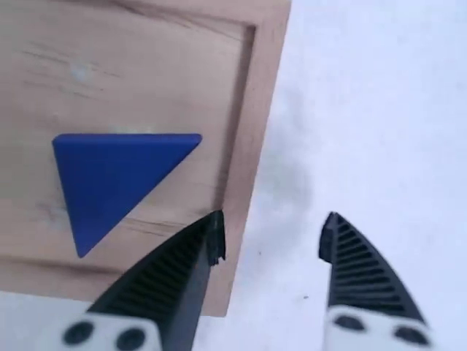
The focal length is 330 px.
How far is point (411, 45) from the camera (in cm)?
12.8
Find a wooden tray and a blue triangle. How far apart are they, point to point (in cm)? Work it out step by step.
Wooden tray: pixel (90, 66), depth ≈ 11.7 cm
Blue triangle: pixel (107, 171), depth ≈ 12.9 cm
Difference across the image ≈ 3.7 cm
Depth difference = 12.9 − 11.7 = 1.2 cm
Total distance = √(difference across the image² + depth difference²) = √(3.7² + 1.2²) = 3.9 cm
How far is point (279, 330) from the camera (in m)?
0.161
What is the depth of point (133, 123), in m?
0.125
